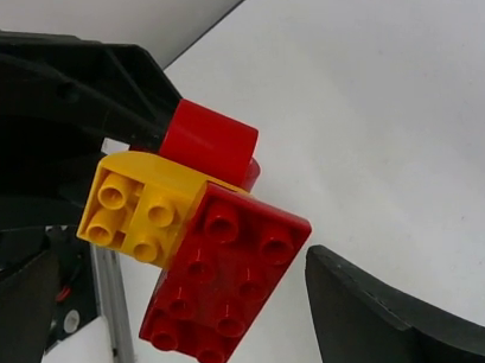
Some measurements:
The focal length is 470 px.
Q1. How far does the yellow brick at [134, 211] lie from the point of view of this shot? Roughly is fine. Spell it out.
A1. Fourteen centimetres.

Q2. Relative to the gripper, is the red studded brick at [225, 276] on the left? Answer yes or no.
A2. No.

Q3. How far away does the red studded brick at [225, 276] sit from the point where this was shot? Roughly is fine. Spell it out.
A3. Fourteen centimetres.

